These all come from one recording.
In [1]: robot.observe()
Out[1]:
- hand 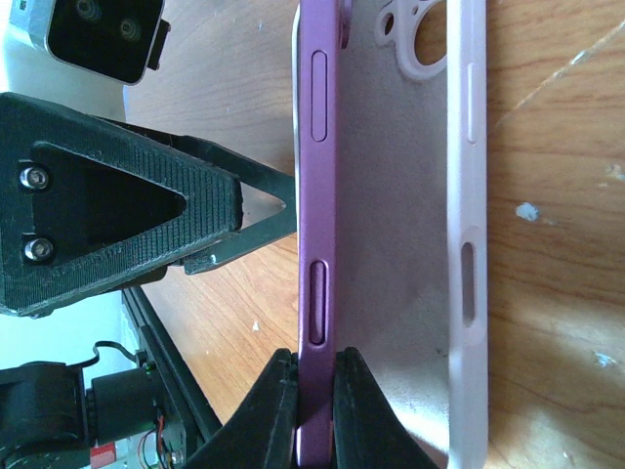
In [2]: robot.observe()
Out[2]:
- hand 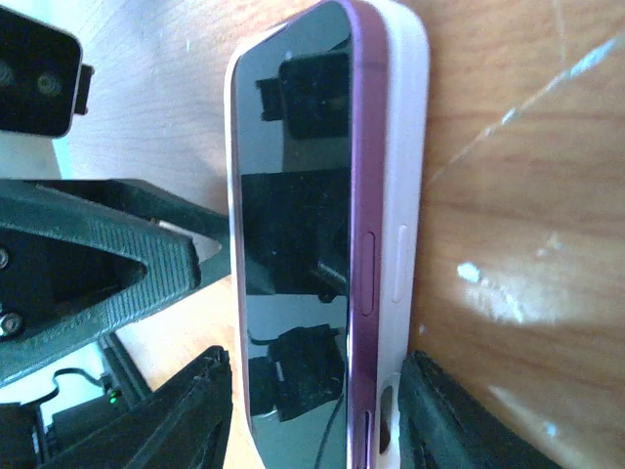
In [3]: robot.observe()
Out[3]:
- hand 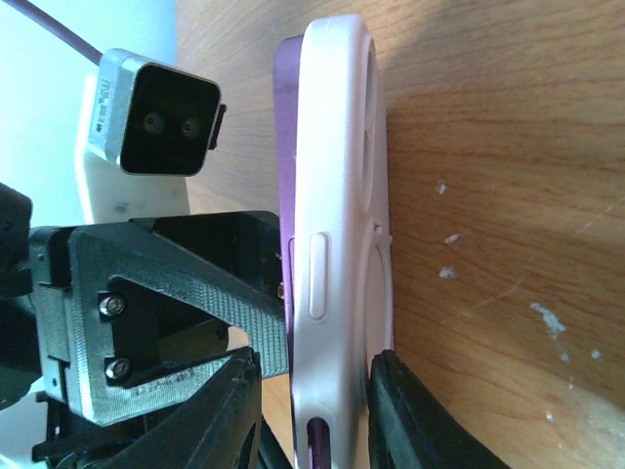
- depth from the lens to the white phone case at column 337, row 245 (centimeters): 8
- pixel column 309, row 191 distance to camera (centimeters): 8
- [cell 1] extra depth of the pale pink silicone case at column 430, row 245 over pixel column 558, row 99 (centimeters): 3
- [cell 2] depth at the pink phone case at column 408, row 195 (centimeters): 8
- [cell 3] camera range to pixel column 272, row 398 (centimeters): 27
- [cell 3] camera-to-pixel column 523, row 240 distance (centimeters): 10
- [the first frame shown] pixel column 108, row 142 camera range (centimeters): 10
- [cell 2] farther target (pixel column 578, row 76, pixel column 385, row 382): pixel column 385, row 382
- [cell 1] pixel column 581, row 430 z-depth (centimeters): 8
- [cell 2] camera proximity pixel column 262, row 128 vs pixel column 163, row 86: pixel column 262, row 128
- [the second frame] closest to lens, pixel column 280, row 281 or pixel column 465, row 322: pixel column 465, row 322
